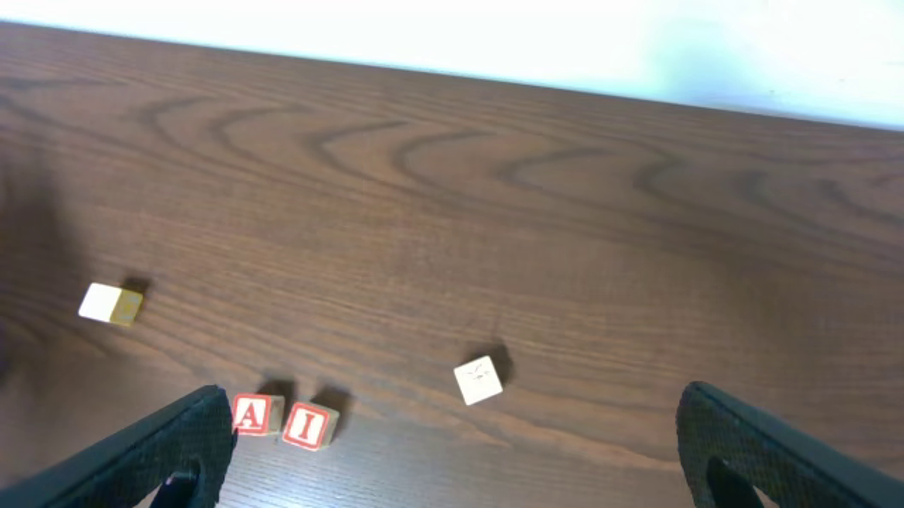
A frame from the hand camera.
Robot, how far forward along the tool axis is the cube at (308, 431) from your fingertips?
Roughly 19.6cm ahead of the tips.
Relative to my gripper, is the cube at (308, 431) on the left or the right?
Left, that's it.
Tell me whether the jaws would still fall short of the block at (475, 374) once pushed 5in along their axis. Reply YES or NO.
YES
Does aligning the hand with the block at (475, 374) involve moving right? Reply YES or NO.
YES
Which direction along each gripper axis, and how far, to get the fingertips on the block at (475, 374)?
You'd move 2.1cm right, 17.0cm down and 22.0cm forward.
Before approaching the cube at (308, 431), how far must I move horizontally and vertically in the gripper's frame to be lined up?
Move 11.1cm left and 20.7cm down.
